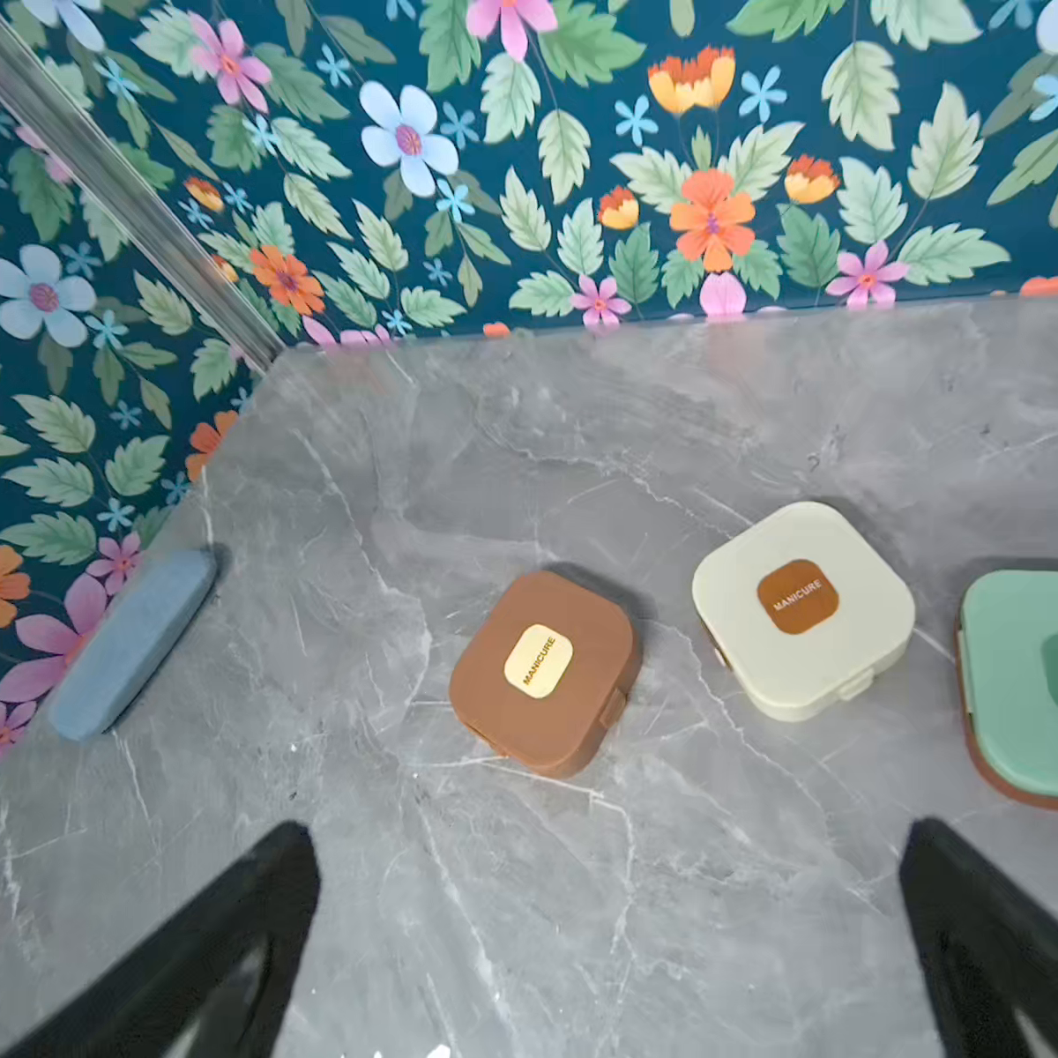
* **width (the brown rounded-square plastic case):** 109 millimetres
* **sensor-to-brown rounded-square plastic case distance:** 376 millimetres
